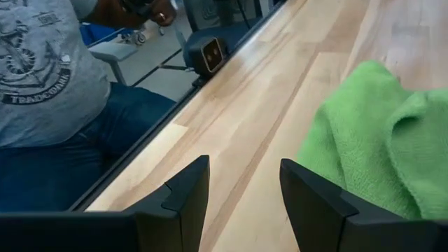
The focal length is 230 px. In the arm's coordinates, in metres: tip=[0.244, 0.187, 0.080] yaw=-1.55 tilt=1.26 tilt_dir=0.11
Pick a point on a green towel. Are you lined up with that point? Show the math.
Green towel: pixel (374, 148)
Going straight down, the gripper lands at: (271, 241)
Offset right in the picture ≈ 0.080 m
Offset up in the picture ≈ 0.034 m
Picture right, in the arm's axes = (cos(yaw), sin(yaw)) = (cos(-1.55), sin(-1.55)) = (0.021, -1.000)
Picture up, in the arm's axes = (-sin(yaw), cos(yaw)) = (1.000, 0.021)
Move = offset right × picture right + offset up × picture up = 0.080 × (0.021, -1.000) + 0.034 × (1.000, 0.021) = (0.036, -0.079) m
Goal = tip + move = (0.244, 0.187) + (0.036, -0.079) = (0.280, 0.108) m
Length of the move = √(0.036² + (-0.079)²) = 0.087 m
Lined up (within 0.02 m)? 0.087 ≥ 0.02, so no
